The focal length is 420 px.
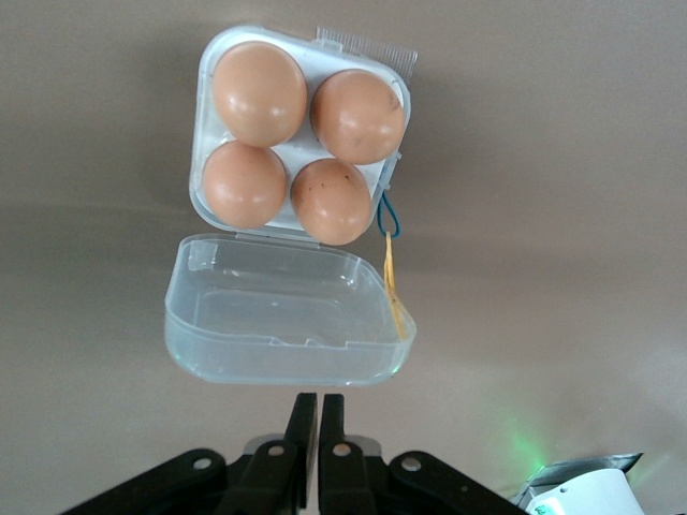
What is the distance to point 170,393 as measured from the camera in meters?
0.347

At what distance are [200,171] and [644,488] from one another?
96.7cm

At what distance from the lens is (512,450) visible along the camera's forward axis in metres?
0.555

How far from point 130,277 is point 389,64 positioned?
0.211 m

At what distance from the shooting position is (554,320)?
403 mm

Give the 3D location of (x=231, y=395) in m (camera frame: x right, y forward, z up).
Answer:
(-0.102, 0.365, -0.117)

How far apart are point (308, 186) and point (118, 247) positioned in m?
0.134

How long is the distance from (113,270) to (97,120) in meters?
0.098

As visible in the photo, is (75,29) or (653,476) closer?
(75,29)

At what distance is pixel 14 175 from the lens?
22.2 cm

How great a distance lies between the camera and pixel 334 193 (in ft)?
0.706

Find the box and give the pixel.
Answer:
[301, 141]

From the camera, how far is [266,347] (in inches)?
5.96

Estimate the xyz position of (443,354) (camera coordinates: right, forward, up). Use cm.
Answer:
(9.3, 39.8, -8.9)

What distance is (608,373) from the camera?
48.9 cm

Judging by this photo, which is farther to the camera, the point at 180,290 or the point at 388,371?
the point at 180,290

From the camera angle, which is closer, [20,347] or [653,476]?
[20,347]

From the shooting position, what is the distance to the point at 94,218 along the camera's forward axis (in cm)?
24.6
